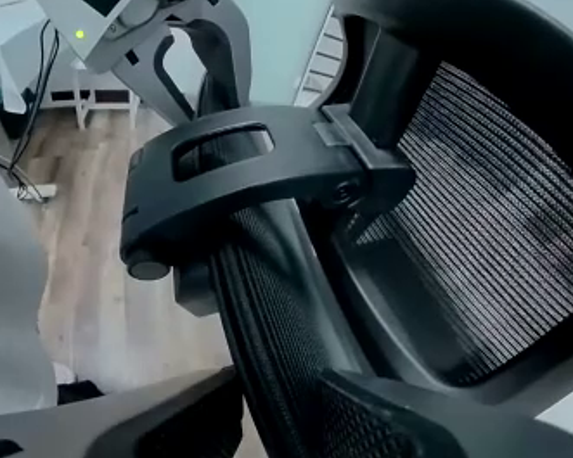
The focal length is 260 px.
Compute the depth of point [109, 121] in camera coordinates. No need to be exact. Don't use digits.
One hundred thirty-nine centimetres.
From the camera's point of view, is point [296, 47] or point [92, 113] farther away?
Point [296, 47].
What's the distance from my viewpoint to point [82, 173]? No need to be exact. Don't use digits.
One hundred nine centimetres.
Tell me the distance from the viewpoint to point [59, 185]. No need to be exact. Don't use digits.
One hundred centimetres.
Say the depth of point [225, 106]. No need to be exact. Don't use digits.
Twenty-one centimetres.
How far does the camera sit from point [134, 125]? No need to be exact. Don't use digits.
One hundred forty-three centimetres.
